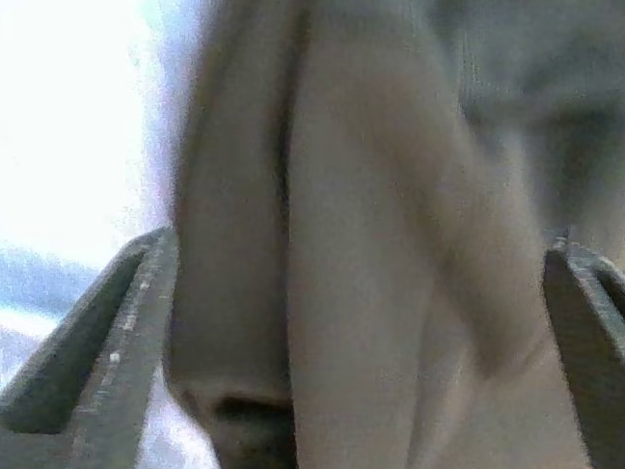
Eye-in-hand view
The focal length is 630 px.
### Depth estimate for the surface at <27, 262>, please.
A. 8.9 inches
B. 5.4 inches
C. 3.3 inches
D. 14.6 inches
A.

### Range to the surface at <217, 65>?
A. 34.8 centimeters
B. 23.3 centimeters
B.

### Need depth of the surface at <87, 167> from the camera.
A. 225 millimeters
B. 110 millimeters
A.

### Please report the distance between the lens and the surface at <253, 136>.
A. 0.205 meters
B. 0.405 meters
A.

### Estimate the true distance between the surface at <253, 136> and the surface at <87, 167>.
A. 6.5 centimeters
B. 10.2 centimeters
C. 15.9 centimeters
A.

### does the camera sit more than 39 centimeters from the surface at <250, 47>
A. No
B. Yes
A.

